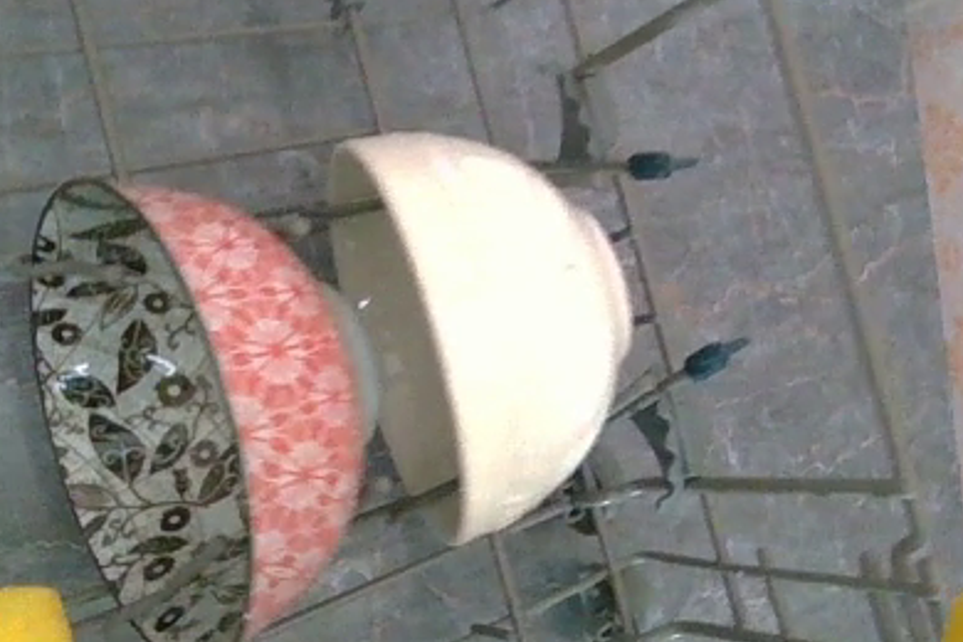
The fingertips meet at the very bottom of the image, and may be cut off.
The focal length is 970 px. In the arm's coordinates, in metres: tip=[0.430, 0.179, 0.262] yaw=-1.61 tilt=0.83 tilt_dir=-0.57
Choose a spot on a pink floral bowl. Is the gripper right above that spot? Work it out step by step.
Pink floral bowl: pixel (238, 430)
Where the gripper would land: (158, 555)
Offset right in the picture ≈ -0.003 m
Offset up in the picture ≈ 0.027 m
Picture right, in the arm's axes = (cos(yaw), sin(yaw)) = (cos(-1.61), sin(-1.61)) = (-0.039, -0.999)
Picture up, in the arm's axes = (-sin(yaw), cos(yaw)) = (0.999, -0.039)
Move = offset right × picture right + offset up × picture up = -0.003 × (-0.039, -0.999) + 0.027 × (0.999, -0.039) = (0.027, 0.002) m
Goal = tip + move = (0.430, 0.179) + (0.027, 0.002) = (0.457, 0.181) m
Length of the move = √(0.027² + 0.002²) = 0.027 m
Lined up (within 0.02 m)? 0.027 ≥ 0.02, so no
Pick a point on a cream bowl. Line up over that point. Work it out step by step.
Cream bowl: pixel (509, 319)
Where the gripper would land: (158, 555)
Offset right in the picture ≈ 0.062 m
Offset up in the picture ≈ 0.056 m
Picture right, in the arm's axes = (cos(yaw), sin(yaw)) = (cos(-1.61), sin(-1.61)) = (-0.039, -0.999)
Picture up, in the arm's axes = (-sin(yaw), cos(yaw)) = (0.999, -0.039)
Move = offset right × picture right + offset up × picture up = 0.062 × (-0.039, -0.999) + 0.056 × (0.999, -0.039) = (0.054, -0.064) m
Goal = tip + move = (0.430, 0.179) + (0.054, -0.064) = (0.484, 0.115) m
Length of the move = √(0.054² + (-0.064)²) = 0.084 m
Lined up to begin with (within 0.02 m)? 0.084 ≥ 0.02, so no
